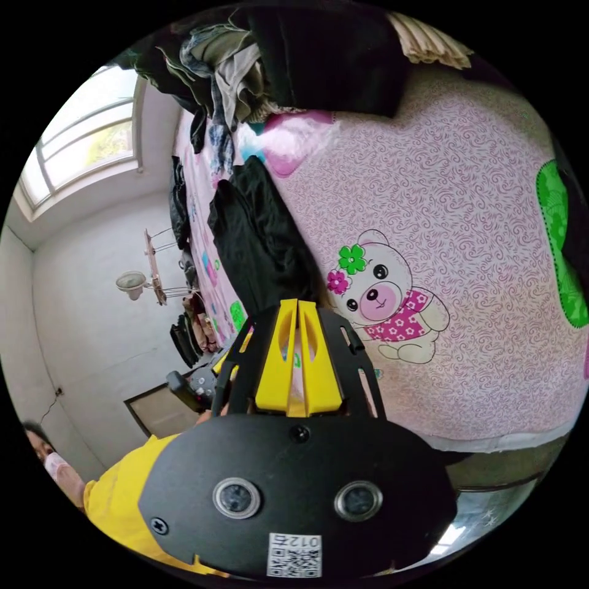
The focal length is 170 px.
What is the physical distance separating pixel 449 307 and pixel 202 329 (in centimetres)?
185.9

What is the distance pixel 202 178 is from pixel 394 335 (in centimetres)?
84.8

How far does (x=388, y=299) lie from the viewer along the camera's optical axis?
0.178 meters

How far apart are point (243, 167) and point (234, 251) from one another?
215 mm

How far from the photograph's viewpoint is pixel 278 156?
0.227 meters

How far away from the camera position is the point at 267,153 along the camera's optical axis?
0.243 m

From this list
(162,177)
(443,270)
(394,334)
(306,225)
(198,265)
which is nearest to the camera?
(443,270)

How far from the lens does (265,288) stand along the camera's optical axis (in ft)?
1.212

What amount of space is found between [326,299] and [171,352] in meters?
2.382

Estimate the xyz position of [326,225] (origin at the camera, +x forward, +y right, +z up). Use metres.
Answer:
(0.214, 0.039, 0.100)

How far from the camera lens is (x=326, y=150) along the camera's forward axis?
6.53 inches

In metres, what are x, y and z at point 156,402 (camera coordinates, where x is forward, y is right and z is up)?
(1.607, -1.888, -1.368)

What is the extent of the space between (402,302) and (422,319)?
0.028 metres

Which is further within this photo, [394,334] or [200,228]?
[200,228]

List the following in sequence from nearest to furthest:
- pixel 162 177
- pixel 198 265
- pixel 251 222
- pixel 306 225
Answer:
pixel 306 225
pixel 251 222
pixel 198 265
pixel 162 177

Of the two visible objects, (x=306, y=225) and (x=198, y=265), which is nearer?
(x=306, y=225)

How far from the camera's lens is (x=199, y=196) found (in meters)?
0.665

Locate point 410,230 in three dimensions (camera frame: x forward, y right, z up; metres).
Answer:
(0.137, 0.111, 0.068)

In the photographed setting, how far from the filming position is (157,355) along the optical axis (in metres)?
1.720

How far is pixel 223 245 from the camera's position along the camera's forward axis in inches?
18.65

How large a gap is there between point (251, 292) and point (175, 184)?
1318 millimetres

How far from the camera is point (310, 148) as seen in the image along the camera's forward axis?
0.593 feet

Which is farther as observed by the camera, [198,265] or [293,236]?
[198,265]
